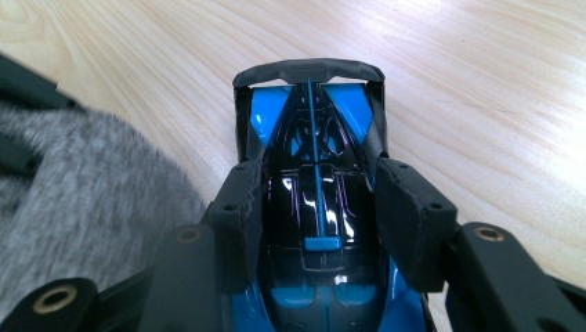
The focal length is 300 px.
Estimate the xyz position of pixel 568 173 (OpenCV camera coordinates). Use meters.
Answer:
(0.131, 0.003, 0.141)

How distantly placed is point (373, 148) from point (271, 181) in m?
0.038

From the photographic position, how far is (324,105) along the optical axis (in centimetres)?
11.9

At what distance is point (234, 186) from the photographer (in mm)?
81

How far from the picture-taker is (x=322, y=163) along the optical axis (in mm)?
95

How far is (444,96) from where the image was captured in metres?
0.170

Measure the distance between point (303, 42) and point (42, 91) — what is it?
0.146 m

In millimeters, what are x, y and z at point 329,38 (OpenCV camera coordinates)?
(26, -87, 202)

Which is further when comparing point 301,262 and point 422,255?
point 301,262

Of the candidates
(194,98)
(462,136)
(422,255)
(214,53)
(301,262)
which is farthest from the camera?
(214,53)

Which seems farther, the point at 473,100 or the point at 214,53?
the point at 214,53

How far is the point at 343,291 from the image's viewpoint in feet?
0.313

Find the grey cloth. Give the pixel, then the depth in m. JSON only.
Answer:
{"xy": [82, 187], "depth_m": 0.099}

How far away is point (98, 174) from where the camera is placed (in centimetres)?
10.5

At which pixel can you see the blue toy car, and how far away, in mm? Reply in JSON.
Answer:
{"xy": [311, 172], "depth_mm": 93}

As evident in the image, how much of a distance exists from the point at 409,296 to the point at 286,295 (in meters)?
0.037

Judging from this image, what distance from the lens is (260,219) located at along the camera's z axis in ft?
0.287

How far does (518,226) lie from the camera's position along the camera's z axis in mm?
129

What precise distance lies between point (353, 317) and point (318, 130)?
6.1cm
